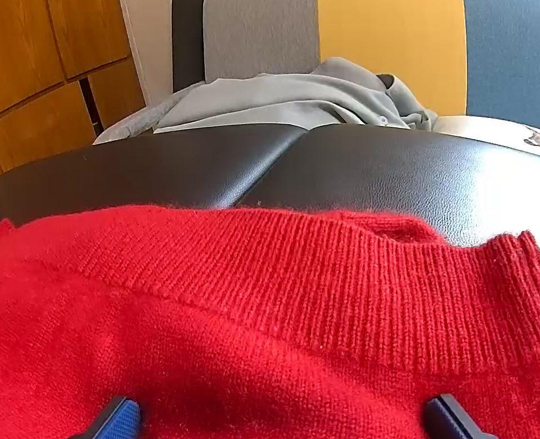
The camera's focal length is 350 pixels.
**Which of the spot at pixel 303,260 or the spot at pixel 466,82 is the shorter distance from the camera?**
spot at pixel 303,260

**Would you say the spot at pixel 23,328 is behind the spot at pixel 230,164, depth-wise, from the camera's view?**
No.

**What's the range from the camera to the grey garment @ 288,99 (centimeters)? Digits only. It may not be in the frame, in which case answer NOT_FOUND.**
70.8

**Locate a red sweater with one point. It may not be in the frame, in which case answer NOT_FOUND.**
265,362

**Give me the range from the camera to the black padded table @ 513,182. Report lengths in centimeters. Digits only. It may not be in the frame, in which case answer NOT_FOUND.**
25.9

